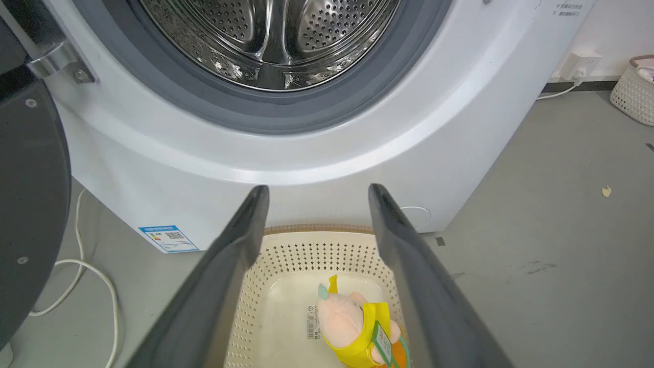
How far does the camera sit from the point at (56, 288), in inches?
Roughly 20.5 inches from the viewpoint.
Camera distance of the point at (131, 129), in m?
Close to 0.306 meters.
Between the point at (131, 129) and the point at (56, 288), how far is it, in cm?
I get 51.2 centimeters.
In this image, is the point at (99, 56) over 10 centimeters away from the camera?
yes
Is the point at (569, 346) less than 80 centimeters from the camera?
yes
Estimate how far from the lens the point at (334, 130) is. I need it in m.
0.332 meters.
